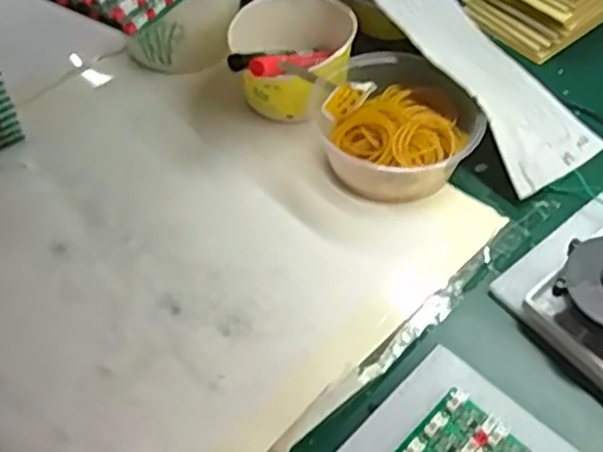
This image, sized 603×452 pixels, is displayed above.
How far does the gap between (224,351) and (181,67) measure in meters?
0.305

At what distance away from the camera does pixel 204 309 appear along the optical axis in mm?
527

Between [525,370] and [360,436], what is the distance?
0.423ft

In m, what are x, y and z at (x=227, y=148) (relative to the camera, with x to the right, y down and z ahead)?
(-0.062, -0.067, 0.625)

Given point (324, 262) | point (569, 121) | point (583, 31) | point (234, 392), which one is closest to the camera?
point (234, 392)

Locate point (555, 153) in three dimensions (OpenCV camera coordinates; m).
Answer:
(0.219, -0.062, 0.593)

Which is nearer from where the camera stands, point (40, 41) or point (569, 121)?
point (569, 121)

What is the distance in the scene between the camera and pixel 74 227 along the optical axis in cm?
58.2

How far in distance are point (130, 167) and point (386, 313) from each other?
0.247 metres

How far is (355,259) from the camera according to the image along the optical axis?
0.557m

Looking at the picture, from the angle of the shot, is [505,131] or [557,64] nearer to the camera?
[505,131]

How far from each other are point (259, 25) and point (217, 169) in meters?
0.135

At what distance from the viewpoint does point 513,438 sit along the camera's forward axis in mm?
441

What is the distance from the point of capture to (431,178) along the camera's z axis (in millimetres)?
570

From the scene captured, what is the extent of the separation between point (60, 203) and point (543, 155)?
394 millimetres

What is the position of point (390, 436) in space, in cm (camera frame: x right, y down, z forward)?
(5.6, 13.0, 45.0)

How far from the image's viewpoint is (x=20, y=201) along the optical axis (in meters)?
0.600

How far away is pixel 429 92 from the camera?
61.9 cm

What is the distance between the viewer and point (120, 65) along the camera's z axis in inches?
27.84

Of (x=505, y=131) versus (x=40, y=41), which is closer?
(x=505, y=131)

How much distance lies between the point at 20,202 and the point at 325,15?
300 mm

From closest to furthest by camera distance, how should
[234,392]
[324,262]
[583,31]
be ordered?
[234,392]
[324,262]
[583,31]

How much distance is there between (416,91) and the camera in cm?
62.1
